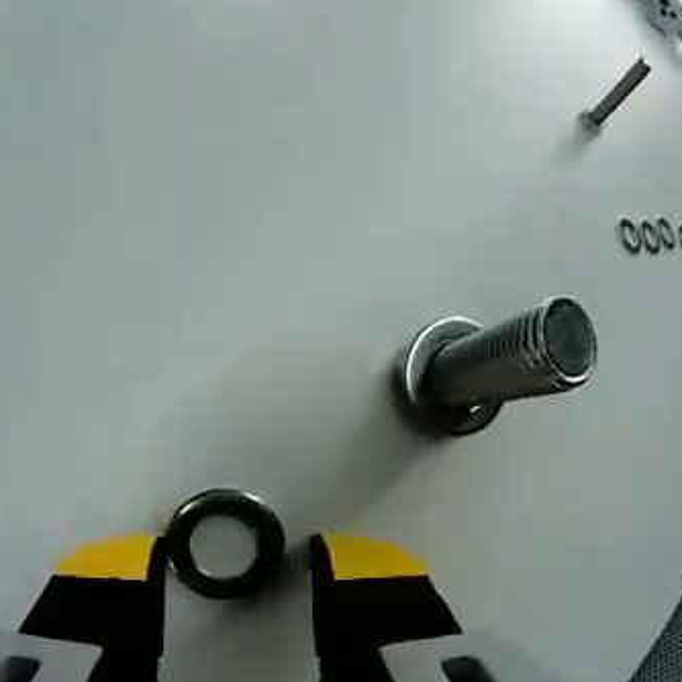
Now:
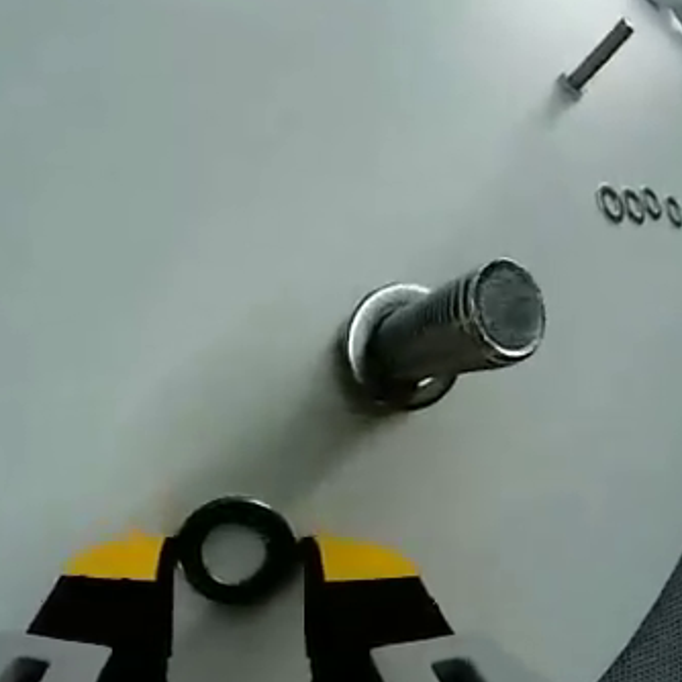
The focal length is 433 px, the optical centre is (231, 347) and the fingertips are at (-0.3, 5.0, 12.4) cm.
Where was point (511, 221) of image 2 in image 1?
[536, 253]
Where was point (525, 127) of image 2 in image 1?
[546, 161]
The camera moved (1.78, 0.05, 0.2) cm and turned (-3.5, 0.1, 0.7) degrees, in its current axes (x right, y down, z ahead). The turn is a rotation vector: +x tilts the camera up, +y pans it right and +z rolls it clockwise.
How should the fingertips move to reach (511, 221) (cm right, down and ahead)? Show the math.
Match in image 1: (536, 253)
Lens distortion: too large to triangulate
Estimated depth ≈ 13.7 cm
Right of the camera ≈ 10.8 cm
Down from the camera ≈ -4.9 cm
From the fingertips = (right, down, depth) - fingertips = (10.8, -4.9, 13.7) - (-0.3, 5.0, 12.4) = (11.1, -9.9, 1.3) cm
Would closing now pinch that exact spot? no
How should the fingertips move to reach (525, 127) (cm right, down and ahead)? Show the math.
Match in image 1: (546, 161)
Lens distortion: too large to triangulate
Estimated depth ≈ 14.3 cm
Right of the camera ≈ 13.3 cm
Down from the camera ≈ -9.9 cm
From the fingertips = (right, down, depth) - fingertips = (13.3, -9.9, 14.3) - (-0.3, 5.0, 12.4) = (13.6, -14.9, 1.9) cm
Would closing now pinch that exact spot? no
